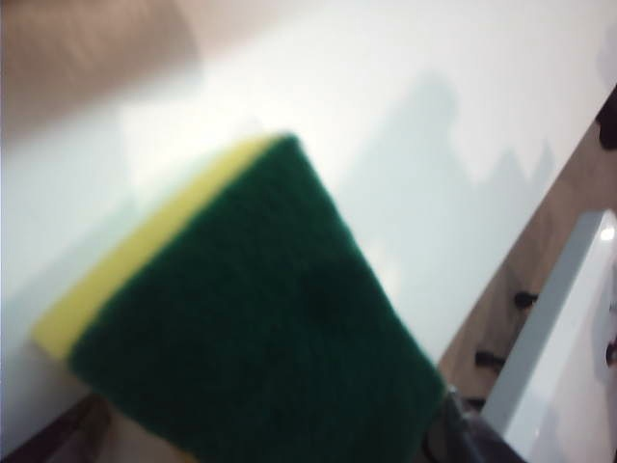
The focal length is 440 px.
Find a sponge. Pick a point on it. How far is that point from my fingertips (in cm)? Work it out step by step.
Where the fingertips would meet: pixel (274, 408), depth ≈ 9.5 cm
Sponge: pixel (238, 327), depth ≈ 11.6 cm
Ahead = object depth - fingertip depth = 11.6 - 9.5 = 2.1 cm
Right of the fingertips ≈ -1.2 cm
Down from the fingertips ≈ -1.3 cm
Straight-line distance = √(ahead² + right² + down²) = √(2.1² + (-1.2)² + (-1.3)²) = 2.7 cm
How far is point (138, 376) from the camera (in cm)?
10.3
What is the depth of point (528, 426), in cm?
27.5
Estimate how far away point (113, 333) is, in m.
0.101
